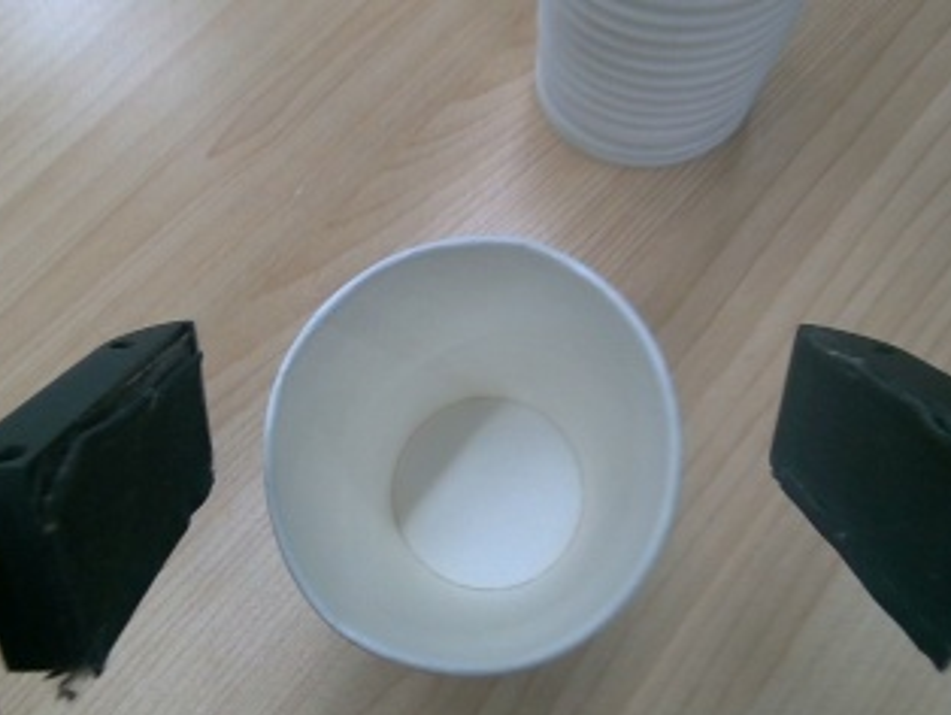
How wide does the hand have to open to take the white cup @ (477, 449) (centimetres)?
6.9 cm
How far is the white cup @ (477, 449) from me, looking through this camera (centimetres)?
18.9 cm
